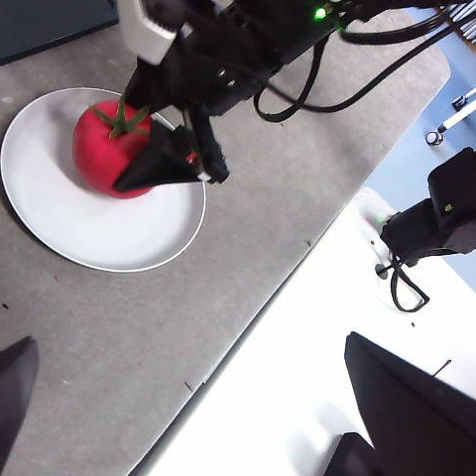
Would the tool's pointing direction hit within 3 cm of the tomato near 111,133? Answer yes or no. No
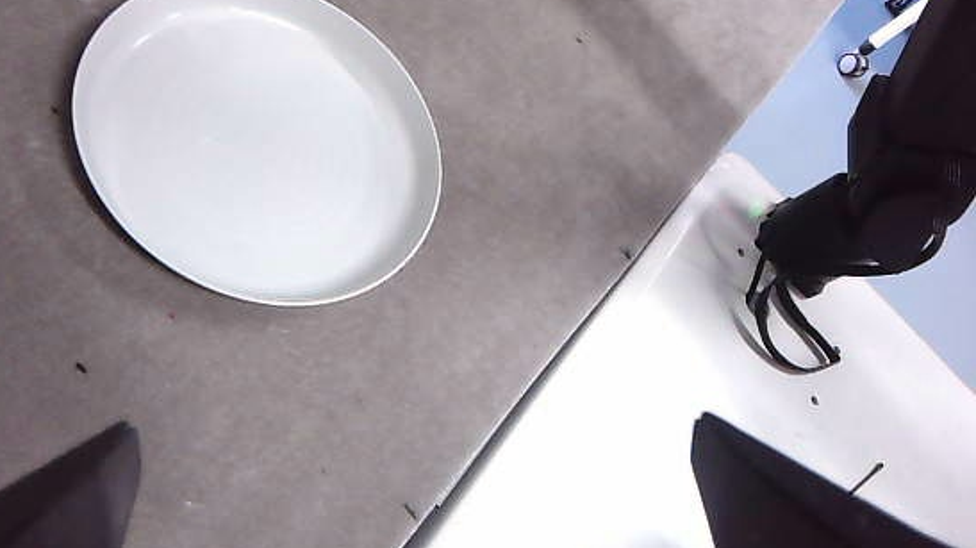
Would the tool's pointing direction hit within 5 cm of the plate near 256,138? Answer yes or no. No
